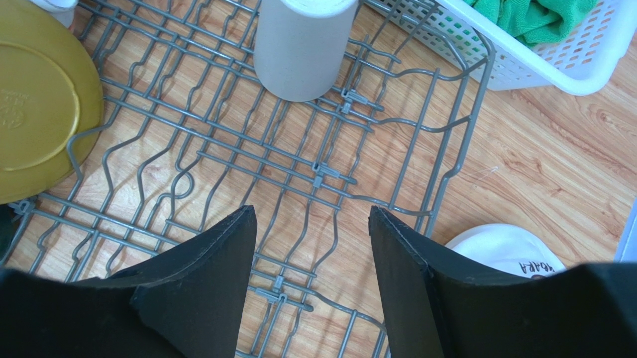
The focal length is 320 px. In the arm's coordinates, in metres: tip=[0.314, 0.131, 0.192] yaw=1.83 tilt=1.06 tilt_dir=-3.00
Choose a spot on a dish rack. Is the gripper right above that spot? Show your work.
Dish rack: at (213, 149)
Going straight down, the gripper lands at: (278, 224)
Offset right in the picture ≈ -0.066 m
Offset up in the picture ≈ 0.071 m
Picture right, in the arm's axes = (cos(yaw), sin(yaw)) = (cos(1.83), sin(1.83)) = (-0.256, 0.967)
Picture up, in the arm's axes = (-sin(yaw), cos(yaw)) = (-0.967, -0.256)
Move = offset right × picture right + offset up × picture up = -0.066 × (-0.256, 0.967) + 0.071 × (-0.967, -0.256) = (-0.052, -0.082) m
Target = tip + move = (0.314, 0.131) + (-0.052, -0.082) = (0.262, 0.049) m
Distance to move = √((-0.052)² + (-0.082)²) = 0.097 m
Lined up (within 0.02 m)? 0.097 ≥ 0.02, so no
